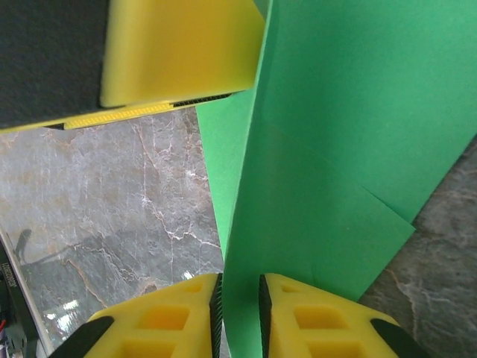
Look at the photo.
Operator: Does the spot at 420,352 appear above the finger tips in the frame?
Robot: No.
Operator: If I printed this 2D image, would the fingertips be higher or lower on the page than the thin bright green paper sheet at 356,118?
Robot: Lower.
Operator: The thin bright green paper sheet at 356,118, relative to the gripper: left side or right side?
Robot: Right.
